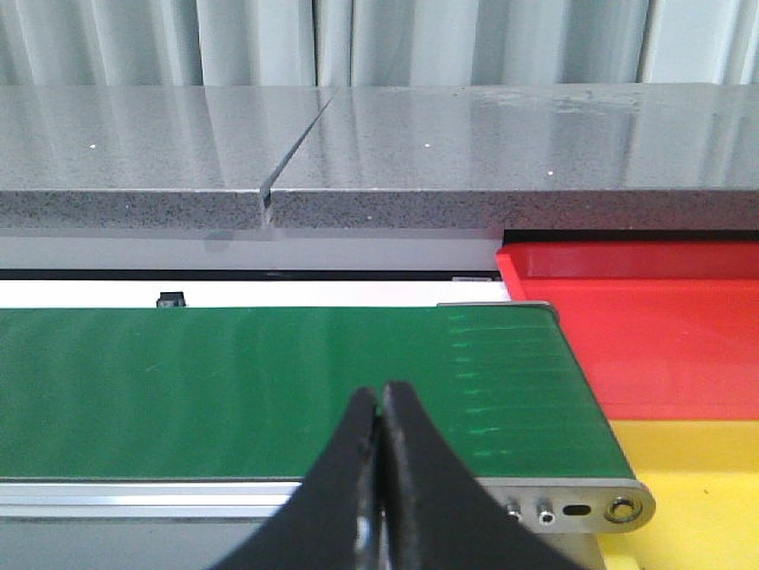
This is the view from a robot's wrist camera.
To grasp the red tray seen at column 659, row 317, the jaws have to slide right.
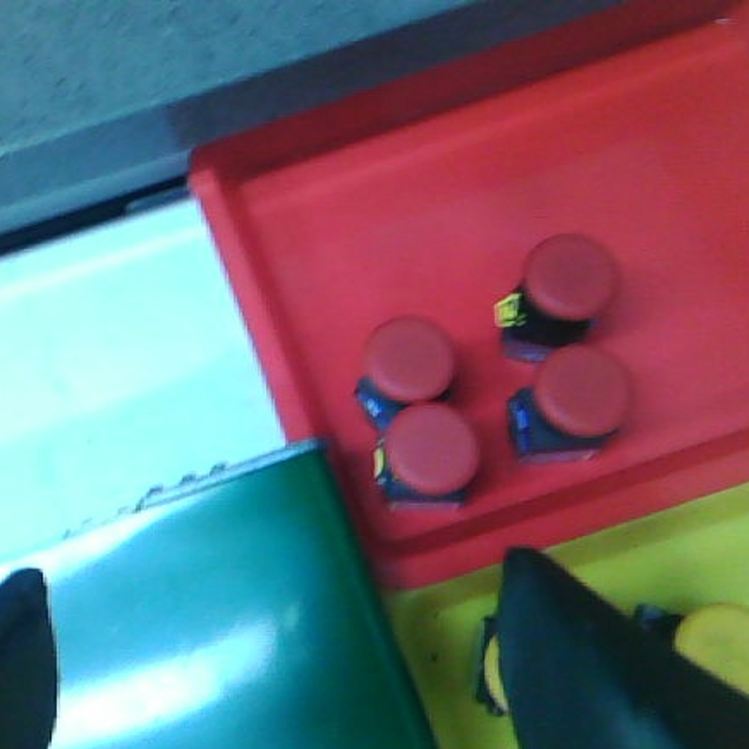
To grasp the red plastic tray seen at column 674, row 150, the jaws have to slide right.
